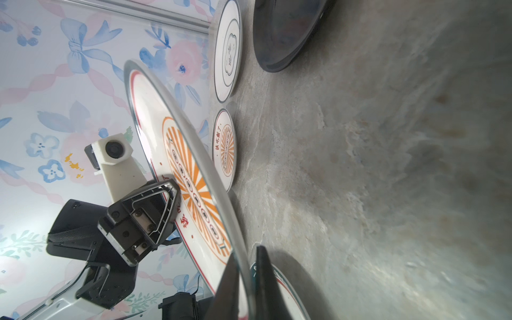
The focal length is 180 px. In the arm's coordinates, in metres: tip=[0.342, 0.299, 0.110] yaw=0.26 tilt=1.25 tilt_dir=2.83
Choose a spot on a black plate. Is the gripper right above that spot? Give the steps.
Black plate: pixel (285, 22)
Going straight down, the gripper lands at: (366, 239)
Gap right in the image ≈ -0.077 m
Gap up in the image ≈ 0.209 m
Image right, in the arm's axes = (cos(yaw), sin(yaw)) = (cos(0.26), sin(0.26)) = (0.966, 0.257)
Image up, in the arm's axes = (-sin(yaw), cos(yaw)) = (-0.257, 0.966)
Move = gap right × image right + gap up × image up = -0.077 × (0.966, 0.257) + 0.209 × (-0.257, 0.966) = (-0.128, 0.182) m
Goal = tip + move = (0.342, 0.299) + (-0.128, 0.182) = (0.214, 0.481) m
Distance to move = √((-0.128)² + 0.182²) = 0.223 m
Lined up (within 0.02 m)? 0.223 ≥ 0.02, so no
